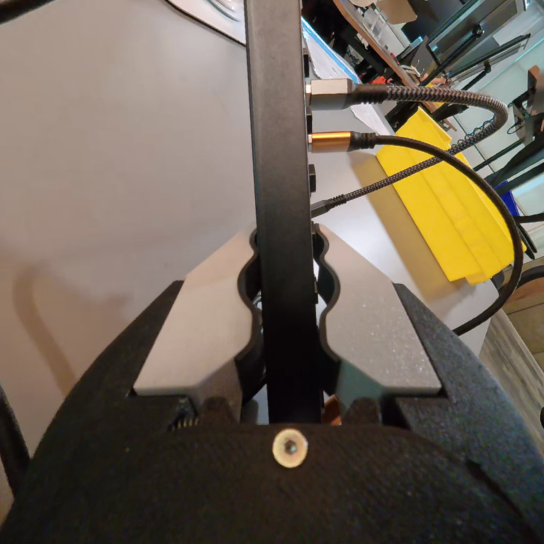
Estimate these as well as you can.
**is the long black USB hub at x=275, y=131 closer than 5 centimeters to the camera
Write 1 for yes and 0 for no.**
0

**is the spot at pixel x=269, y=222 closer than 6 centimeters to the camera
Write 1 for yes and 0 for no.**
0

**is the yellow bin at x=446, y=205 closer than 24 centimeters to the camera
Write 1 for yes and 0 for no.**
0

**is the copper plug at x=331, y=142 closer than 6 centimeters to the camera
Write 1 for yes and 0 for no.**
0

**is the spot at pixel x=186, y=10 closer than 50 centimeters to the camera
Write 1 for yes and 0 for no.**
1

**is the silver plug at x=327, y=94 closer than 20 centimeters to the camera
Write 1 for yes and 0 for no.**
1

